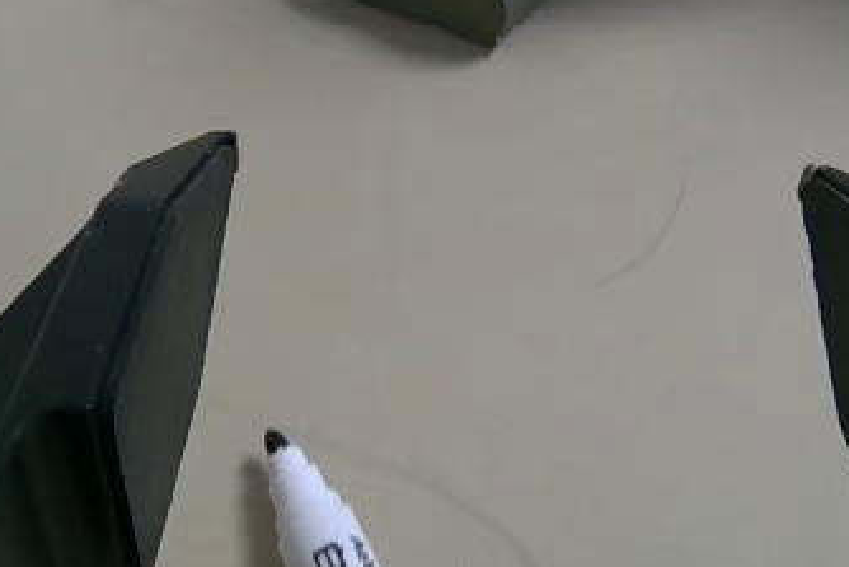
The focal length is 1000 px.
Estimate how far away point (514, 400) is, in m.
0.19
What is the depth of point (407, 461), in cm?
18.0
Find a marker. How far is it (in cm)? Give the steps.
Location: (326, 555)
Opposite edges: (277, 536), (345, 502)
Span in pixels = sqrt((345 - 277)**2 + (536 - 502)**2) = 76 px
True span ~ 1.2 cm
Depth = focal length * true span / span in pixels = 1000 * 1.2 / 76 = 15.8 cm
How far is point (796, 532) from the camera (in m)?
0.17
